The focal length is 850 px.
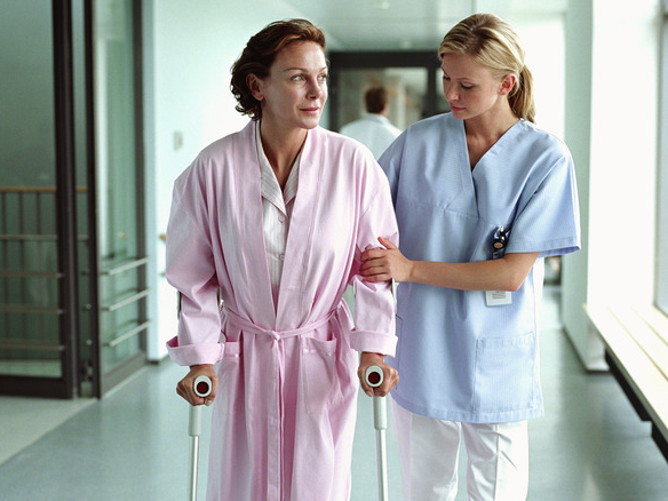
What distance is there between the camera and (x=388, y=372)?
5.90ft

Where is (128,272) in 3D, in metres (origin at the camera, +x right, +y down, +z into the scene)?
(-1.13, 0.12, 4.72)

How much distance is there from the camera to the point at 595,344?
15.6 ft

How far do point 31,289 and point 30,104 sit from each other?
963 mm

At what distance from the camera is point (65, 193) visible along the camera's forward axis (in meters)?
4.17

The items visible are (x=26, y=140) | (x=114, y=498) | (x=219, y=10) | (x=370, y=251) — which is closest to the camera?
(x=370, y=251)

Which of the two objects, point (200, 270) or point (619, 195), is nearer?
point (200, 270)

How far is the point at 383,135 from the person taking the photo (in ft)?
17.8

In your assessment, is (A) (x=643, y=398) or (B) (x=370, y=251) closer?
(B) (x=370, y=251)

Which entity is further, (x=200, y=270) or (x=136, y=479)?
(x=136, y=479)

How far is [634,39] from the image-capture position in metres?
4.66

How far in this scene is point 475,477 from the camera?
2.03m

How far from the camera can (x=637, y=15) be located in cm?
464

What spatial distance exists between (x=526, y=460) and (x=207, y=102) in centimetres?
381

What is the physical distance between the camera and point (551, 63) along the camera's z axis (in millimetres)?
6950

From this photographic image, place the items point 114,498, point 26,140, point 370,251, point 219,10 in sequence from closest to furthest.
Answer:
point 370,251
point 114,498
point 26,140
point 219,10

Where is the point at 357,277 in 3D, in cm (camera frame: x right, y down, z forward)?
(5, 6, 188)

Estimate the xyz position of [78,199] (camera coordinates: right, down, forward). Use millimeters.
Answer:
(-1281, -255, 4308)

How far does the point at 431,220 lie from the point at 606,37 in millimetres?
3151

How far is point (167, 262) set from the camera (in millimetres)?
1848

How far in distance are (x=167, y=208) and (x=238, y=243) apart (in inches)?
136

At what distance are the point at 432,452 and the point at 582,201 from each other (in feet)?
10.6

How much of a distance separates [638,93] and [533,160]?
3.09m
